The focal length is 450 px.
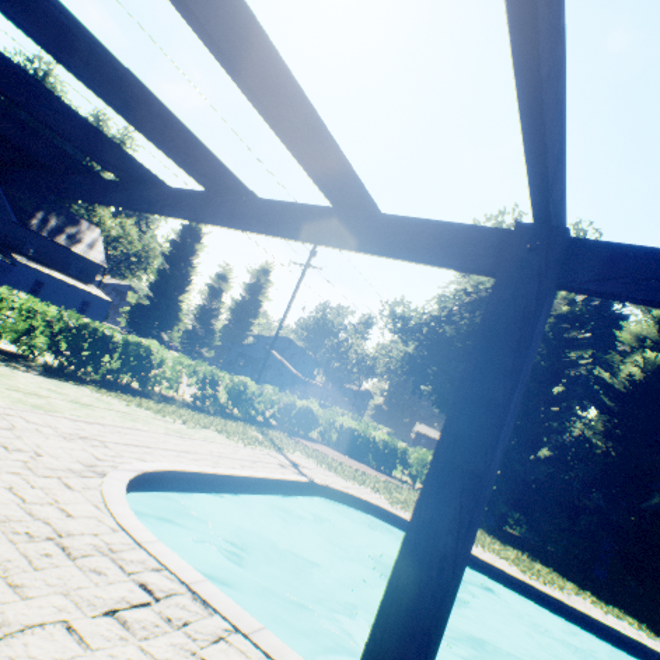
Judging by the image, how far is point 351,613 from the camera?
1290 centimetres

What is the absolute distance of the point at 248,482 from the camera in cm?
1059

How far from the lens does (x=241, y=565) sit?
11.2 meters

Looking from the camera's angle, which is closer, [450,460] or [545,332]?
[450,460]

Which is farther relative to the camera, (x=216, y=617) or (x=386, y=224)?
(x=216, y=617)

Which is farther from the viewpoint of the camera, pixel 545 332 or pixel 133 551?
pixel 545 332

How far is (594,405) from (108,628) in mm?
20342

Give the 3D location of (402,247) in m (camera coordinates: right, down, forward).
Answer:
(0.27, -0.31, 1.67)

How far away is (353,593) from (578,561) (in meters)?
13.5

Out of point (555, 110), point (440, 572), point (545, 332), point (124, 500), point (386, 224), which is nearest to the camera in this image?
point (555, 110)

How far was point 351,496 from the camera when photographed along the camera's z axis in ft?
45.2

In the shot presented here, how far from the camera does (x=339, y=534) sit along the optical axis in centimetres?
1365

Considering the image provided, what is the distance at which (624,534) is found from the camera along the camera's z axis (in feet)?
55.7

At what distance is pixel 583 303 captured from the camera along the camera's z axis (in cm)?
3736

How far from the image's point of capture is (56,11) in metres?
1.53

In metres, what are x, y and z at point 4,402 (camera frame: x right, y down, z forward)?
(-6.07, 1.36, 8.26)

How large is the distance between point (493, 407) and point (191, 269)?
49928 millimetres

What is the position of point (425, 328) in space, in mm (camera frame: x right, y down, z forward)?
(8586, -140, 40787)

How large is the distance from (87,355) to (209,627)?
12.6m

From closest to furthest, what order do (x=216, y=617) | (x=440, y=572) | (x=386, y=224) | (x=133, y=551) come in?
(x=440, y=572)
(x=386, y=224)
(x=216, y=617)
(x=133, y=551)

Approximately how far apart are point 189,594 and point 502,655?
1057cm

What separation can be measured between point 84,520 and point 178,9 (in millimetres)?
5527

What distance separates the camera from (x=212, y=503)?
31.8ft
